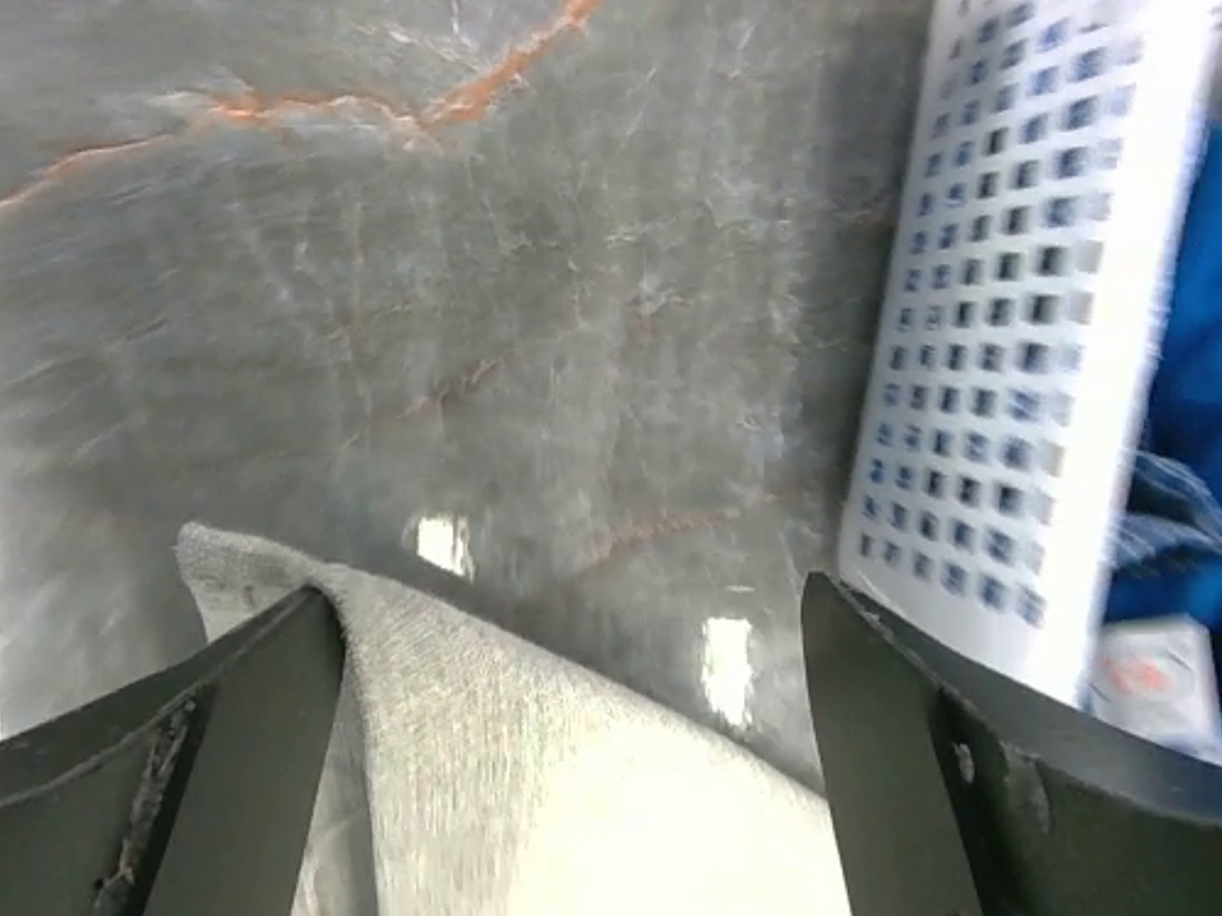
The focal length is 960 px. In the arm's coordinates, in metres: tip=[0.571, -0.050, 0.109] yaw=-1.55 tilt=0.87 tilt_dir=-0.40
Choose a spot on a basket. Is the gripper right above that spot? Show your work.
Basket: pixel (1103, 18)
Spot straight below the gripper: (411, 525)
Gap right in the picture ≈ 0.122 m
Gap up in the picture ≈ 0.106 m
Picture right, in the arm's axes = (cos(yaw), sin(yaw)) = (cos(-1.55), sin(-1.55)) = (0.021, -1.000)
Picture up, in the arm's axes = (-sin(yaw), cos(yaw)) = (1.000, 0.021)
Move = gap right · picture right + gap up · picture up = 0.122 · (0.021, -1.000) + 0.106 · (1.000, 0.021) = (0.109, -0.120) m
New position = tip + move = (0.571, -0.050) + (0.109, -0.120) = (0.680, -0.170) m
Distance to move = √(0.109² + (-0.120)²) = 0.162 m
Lined up (within 0.02 m)? 0.162 ≥ 0.02, so no
